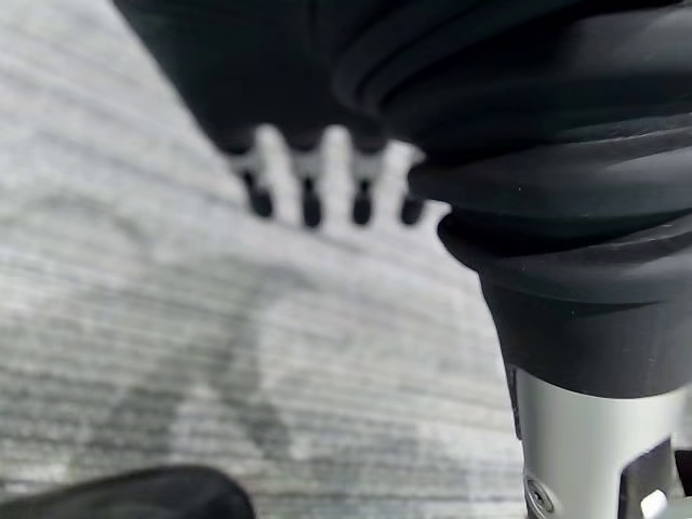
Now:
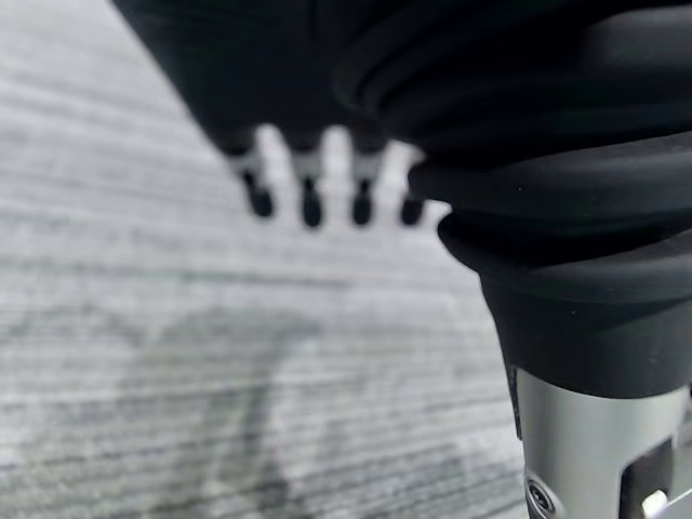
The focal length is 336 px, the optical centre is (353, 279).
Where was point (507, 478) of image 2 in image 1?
[457, 474]
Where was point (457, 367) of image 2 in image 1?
[445, 359]
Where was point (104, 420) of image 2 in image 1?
[107, 302]
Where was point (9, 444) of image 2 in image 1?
[22, 299]
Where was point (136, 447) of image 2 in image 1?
[129, 334]
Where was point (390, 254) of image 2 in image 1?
[415, 234]
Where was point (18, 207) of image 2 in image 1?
[79, 89]
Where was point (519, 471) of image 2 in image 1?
[470, 472]
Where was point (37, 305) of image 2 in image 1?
[74, 184]
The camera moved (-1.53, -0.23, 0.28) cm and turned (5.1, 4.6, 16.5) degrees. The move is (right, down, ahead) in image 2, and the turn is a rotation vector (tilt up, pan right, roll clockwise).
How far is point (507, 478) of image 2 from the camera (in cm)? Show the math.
Same point in image 1: (457, 474)
Lens distortion: small
Without the rotation = (457, 474) rotated by (-5.1, -4.6, -16.5) degrees = (489, 474)
Disparity in x = 489 - 507 = -18 px
Pixels from centre = 489 - 353 = 136 px
Depth = (focal length * move right - pixels from centre * move ahead) / disparity = (336 * (-1.53) - 136 * 0.28) / (-18) = (-514.08 - 38.08) / (-18) = -552.16 / (-18) = 30.7 cm
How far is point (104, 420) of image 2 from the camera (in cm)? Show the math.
Same point in image 1: (107, 302)
Lens distortion: small
Without the rotation = (107, 302) rotated by (-5.1, -4.6, -16.5) degrees = (81, 414)
Disparity in x = 81 - 104 = -23 px
Pixels from centre = 81 - 353 = -272 px
Depth = (focal length * move right - pixels from centre * move ahead) / disparity = (336 * (-1.53) - (-272) * 0.28) / (-23) = (-514.08 - (-76.16)) / (-23) = -437.92 / (-23) = 19.0 cm
